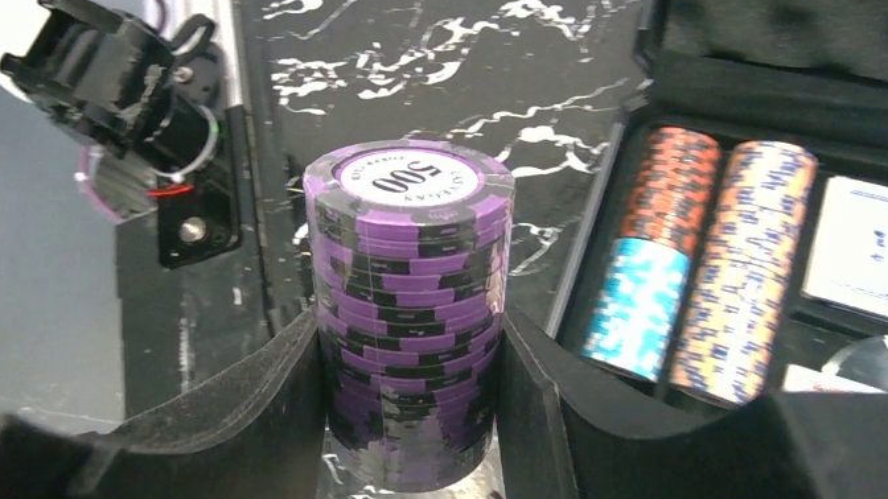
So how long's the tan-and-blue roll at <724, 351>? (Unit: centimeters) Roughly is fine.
14 cm
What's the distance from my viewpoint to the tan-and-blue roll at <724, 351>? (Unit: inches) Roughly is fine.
11 in
